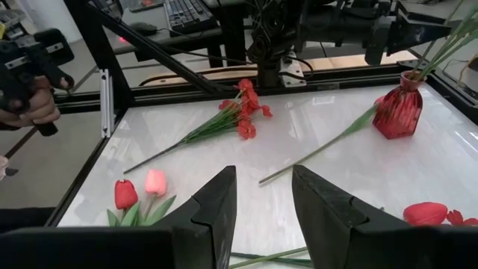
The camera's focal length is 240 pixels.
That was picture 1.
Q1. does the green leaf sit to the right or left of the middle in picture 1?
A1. left

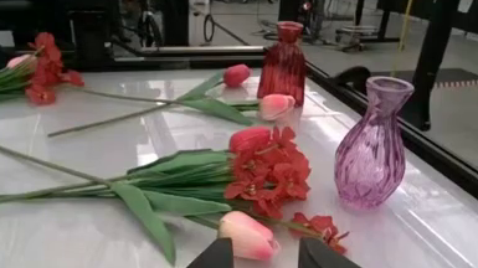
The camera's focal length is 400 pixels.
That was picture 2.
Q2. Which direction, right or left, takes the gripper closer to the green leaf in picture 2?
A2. left

